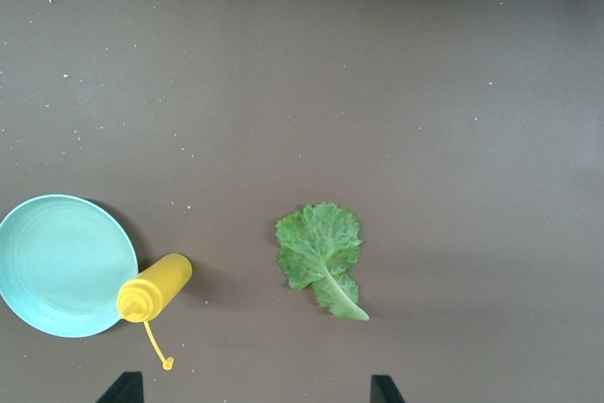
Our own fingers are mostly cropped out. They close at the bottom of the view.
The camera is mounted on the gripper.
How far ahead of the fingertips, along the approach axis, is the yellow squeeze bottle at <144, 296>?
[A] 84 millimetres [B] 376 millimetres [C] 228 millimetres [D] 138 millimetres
C
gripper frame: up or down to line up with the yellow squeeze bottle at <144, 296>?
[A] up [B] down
B
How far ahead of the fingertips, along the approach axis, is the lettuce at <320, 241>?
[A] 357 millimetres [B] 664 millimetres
A
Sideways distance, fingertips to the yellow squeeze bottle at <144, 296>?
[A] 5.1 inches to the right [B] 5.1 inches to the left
B
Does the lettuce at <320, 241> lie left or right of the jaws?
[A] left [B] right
B
